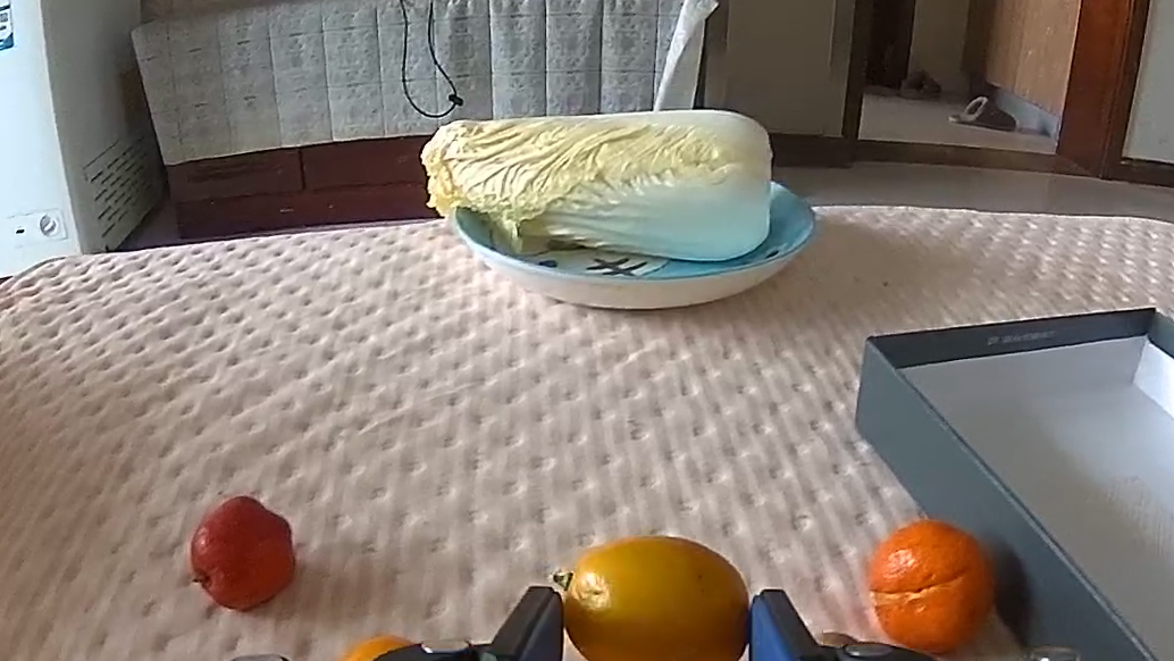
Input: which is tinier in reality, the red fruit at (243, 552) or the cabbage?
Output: the red fruit
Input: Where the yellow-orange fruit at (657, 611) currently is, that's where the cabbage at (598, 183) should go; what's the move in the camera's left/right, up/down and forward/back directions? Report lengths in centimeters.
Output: right: 3.1 centimetres, down: 15.8 centimetres and back: 28.6 centimetres
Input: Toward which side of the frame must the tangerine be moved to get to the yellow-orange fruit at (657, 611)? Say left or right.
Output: left
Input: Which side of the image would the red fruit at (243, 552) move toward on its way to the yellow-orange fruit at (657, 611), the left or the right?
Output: right
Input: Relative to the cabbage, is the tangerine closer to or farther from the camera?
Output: closer
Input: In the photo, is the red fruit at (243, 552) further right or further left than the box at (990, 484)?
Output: left
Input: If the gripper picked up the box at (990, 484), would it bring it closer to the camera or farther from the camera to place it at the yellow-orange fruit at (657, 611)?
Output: closer
